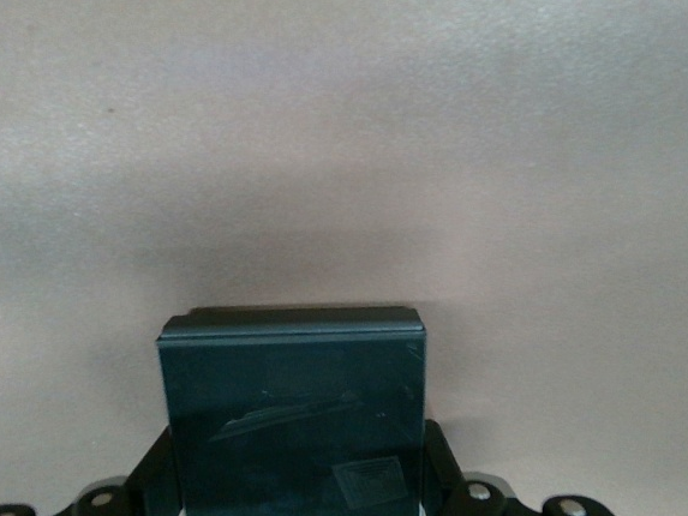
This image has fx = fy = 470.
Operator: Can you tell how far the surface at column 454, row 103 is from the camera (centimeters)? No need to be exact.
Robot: The surface at column 454, row 103 sits about 12 centimetres away.
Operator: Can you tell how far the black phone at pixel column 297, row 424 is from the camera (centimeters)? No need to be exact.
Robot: The black phone at pixel column 297, row 424 sits about 12 centimetres away.
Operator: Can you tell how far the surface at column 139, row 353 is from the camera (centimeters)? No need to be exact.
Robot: The surface at column 139, row 353 sits about 14 centimetres away.
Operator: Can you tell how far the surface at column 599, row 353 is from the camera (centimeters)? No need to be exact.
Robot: The surface at column 599, row 353 sits about 14 centimetres away.
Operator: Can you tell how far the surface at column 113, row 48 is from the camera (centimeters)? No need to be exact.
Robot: The surface at column 113, row 48 sits about 12 centimetres away.
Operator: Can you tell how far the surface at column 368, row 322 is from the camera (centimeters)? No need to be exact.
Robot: The surface at column 368, row 322 sits about 12 centimetres away.
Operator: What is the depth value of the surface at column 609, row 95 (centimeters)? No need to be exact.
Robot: I'd say 12 centimetres.
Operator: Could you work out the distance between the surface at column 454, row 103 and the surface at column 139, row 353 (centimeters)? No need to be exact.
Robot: The distance is about 11 centimetres.
